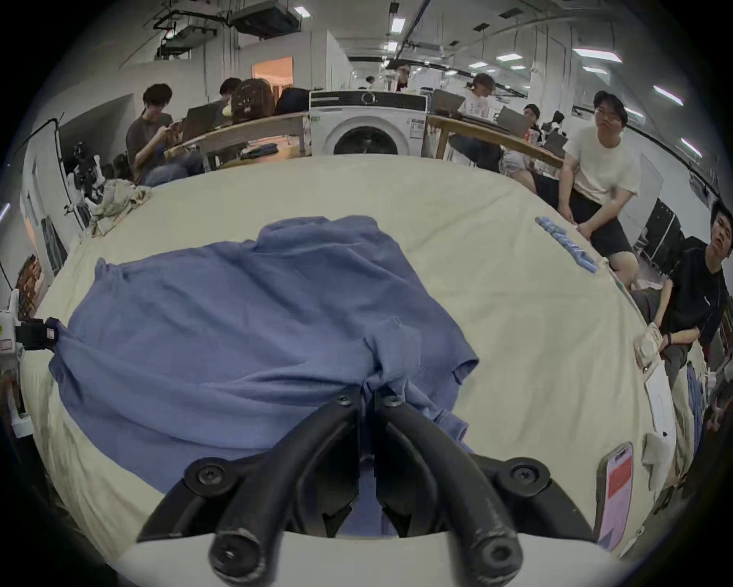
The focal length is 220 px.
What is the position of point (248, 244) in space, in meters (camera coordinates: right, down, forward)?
(-0.135, -0.056, 0.221)

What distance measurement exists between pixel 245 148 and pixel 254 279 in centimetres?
200.6

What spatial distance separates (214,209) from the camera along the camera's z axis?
36.7 cm

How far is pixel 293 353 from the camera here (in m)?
0.165

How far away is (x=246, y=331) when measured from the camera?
176mm

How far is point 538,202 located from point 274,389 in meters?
0.809

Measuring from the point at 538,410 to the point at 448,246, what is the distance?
227mm

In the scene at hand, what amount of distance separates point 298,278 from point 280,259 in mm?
30

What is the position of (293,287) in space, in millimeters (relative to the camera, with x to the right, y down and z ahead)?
(-68, -6, 198)

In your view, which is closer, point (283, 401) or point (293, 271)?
point (283, 401)

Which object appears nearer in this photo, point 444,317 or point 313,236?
point 444,317

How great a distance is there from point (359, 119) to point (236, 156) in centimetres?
126.9

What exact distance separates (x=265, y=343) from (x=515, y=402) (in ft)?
0.733

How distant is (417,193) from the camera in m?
0.406

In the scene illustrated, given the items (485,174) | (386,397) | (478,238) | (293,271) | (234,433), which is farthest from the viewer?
(485,174)

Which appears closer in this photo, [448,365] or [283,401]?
[283,401]

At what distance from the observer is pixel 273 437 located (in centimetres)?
11.4

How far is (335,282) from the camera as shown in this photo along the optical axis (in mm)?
195

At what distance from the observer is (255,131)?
87.2 centimetres

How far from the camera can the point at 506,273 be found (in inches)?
9.90

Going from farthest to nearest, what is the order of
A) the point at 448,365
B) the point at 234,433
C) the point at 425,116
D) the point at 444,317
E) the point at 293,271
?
the point at 425,116, the point at 293,271, the point at 444,317, the point at 448,365, the point at 234,433

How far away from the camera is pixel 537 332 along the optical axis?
19.2 cm

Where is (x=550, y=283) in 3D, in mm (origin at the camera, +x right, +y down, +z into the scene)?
(275, -15, 248)
